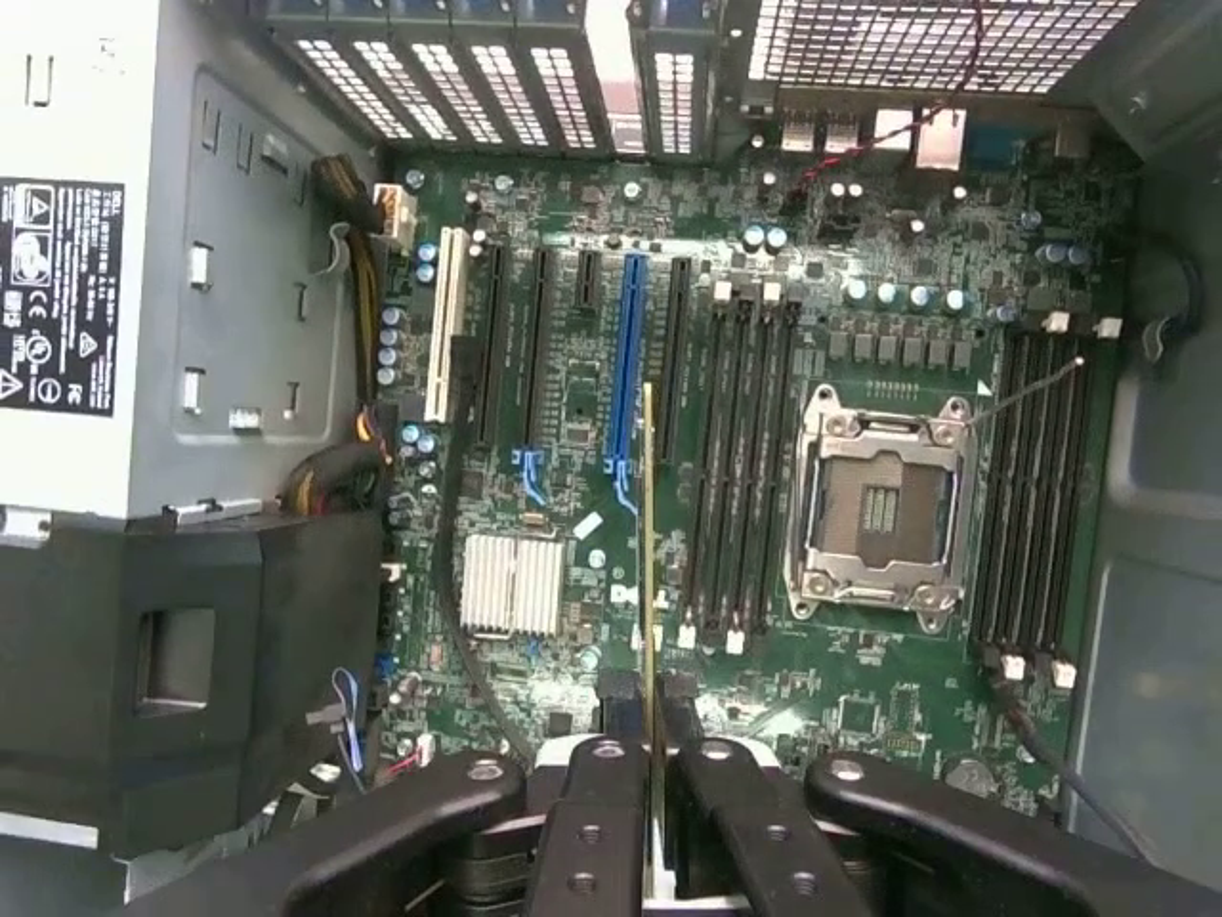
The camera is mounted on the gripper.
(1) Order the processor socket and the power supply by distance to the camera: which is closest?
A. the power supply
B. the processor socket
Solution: A.
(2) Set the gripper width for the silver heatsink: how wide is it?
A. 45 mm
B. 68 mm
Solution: A.
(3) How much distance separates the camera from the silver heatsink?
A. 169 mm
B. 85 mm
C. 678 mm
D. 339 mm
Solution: D.
